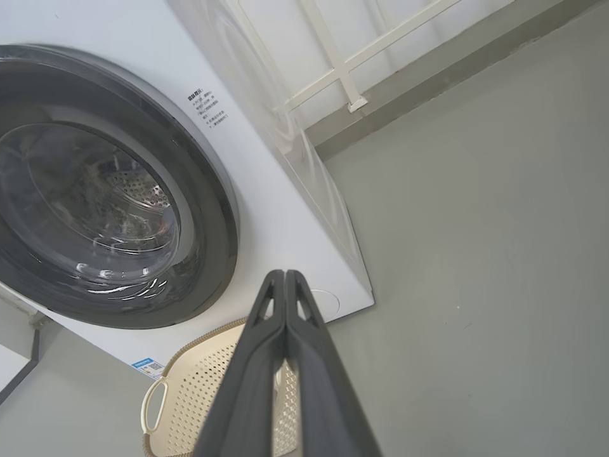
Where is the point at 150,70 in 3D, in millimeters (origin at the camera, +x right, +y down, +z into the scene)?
(-183, -189, 348)

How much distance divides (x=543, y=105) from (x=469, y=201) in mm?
346

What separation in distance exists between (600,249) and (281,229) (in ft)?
1.51

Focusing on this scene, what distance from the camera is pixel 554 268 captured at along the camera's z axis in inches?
18.90

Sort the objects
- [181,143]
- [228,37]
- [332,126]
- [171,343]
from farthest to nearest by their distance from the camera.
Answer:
[332,126] → [171,343] → [228,37] → [181,143]

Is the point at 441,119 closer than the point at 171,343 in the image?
No

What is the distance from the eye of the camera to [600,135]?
0.61m

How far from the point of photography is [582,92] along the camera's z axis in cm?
72.7

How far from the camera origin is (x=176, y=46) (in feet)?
1.10

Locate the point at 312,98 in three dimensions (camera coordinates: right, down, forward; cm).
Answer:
(3.1, -50.6, 121.0)

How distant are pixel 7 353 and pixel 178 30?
1673 mm

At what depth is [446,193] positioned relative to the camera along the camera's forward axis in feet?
2.39

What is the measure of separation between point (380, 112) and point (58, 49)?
1.02 meters

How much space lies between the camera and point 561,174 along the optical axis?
597 millimetres

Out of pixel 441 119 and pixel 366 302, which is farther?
pixel 441 119

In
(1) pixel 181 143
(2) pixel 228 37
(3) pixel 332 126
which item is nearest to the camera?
(1) pixel 181 143

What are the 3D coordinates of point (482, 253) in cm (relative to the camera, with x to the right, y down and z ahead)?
(30.8, 4.3, 56.5)

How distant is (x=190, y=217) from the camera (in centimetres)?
41.6

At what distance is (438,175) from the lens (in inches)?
31.18

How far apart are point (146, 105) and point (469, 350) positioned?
534 millimetres

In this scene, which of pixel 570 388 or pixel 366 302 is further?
pixel 366 302

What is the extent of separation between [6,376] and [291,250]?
1676 millimetres

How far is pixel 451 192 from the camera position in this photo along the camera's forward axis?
72.2cm
